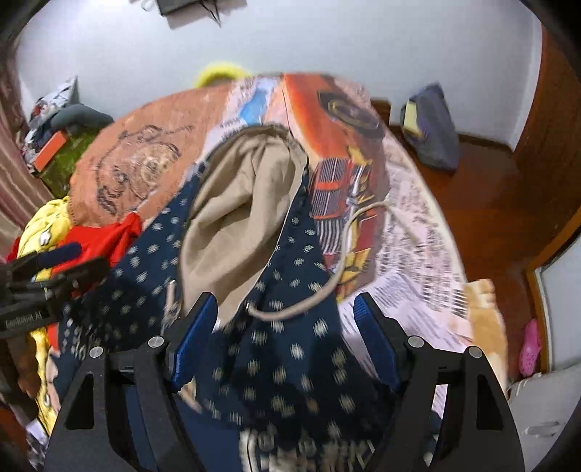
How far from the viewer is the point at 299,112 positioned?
1.156 ft

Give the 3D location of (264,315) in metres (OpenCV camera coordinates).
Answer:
(-0.014, 0.056, 0.162)

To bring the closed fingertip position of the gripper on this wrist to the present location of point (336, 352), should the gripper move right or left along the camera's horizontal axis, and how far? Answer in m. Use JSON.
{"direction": "right", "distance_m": 0.037}

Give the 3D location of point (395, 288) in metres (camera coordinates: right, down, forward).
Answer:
(0.111, 0.046, 0.195)

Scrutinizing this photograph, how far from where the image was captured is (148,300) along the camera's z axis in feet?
0.627

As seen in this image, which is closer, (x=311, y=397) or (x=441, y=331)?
(x=311, y=397)

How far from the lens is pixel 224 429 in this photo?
0.410 feet

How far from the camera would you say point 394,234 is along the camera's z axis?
0.243 metres

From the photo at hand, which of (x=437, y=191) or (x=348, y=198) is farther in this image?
(x=437, y=191)

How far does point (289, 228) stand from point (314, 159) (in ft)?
0.496

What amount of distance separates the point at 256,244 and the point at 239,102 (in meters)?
0.344

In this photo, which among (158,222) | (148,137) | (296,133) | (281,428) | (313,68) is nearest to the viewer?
(281,428)

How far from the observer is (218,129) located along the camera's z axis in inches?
13.70

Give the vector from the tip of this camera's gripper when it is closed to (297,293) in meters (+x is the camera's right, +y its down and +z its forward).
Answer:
(0.011, 0.006, 0.049)

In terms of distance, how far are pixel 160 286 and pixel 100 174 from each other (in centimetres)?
38.2

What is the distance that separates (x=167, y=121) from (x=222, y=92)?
148mm

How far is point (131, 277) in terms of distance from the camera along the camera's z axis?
20.0 cm

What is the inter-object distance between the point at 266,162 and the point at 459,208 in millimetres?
1034

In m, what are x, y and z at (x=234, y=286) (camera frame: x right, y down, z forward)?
(-0.041, 0.038, 0.183)

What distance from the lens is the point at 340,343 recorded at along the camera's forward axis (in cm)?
14.5

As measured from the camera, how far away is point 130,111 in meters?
1.008

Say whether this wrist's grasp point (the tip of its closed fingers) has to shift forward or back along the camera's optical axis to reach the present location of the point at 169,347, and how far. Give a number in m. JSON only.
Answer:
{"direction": "back", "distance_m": 0.062}

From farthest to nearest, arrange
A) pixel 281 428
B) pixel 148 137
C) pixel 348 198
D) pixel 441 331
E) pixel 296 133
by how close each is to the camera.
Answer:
pixel 148 137
pixel 296 133
pixel 348 198
pixel 441 331
pixel 281 428

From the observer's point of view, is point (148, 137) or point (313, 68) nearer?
point (148, 137)

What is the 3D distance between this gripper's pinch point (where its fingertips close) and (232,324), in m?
0.053

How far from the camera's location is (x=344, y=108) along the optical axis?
1.256 feet

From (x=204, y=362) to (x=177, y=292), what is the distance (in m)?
0.072
